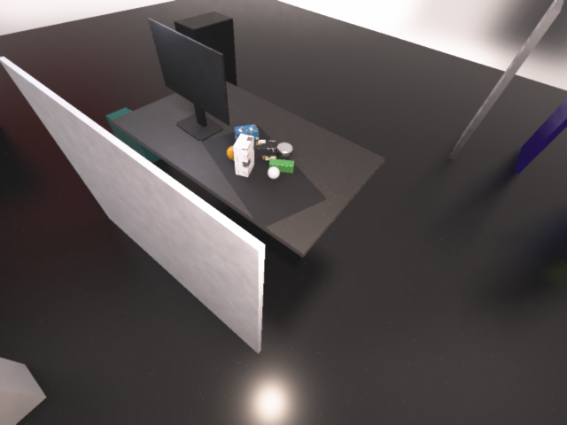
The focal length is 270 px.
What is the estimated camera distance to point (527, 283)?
1.728 metres

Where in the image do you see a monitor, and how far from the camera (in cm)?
(193, 79), 127.0 cm

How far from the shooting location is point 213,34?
215.1 centimetres

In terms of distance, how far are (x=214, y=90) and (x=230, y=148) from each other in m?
0.259

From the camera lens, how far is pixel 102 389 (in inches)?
48.13

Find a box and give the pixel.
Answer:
(244,155)

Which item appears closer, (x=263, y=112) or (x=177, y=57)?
(x=177, y=57)

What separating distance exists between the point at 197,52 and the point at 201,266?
890 mm

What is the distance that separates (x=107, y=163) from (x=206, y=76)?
56.6 centimetres

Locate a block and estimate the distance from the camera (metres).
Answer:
(283,165), 1.282 metres

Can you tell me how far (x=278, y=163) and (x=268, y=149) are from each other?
90 mm

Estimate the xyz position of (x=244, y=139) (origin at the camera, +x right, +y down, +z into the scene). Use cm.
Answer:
(-17.0, -32.2, 118.8)

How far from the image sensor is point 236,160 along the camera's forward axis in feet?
3.978

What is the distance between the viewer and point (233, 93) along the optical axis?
5.748 feet

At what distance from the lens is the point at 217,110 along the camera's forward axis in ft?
4.210

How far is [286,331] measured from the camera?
143.7cm

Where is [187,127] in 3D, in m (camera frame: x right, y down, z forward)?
(-0.522, -0.459, 1.466)

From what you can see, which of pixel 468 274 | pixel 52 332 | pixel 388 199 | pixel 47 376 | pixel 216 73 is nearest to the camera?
pixel 216 73

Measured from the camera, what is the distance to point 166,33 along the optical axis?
1206 millimetres

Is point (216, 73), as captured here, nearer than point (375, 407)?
Yes
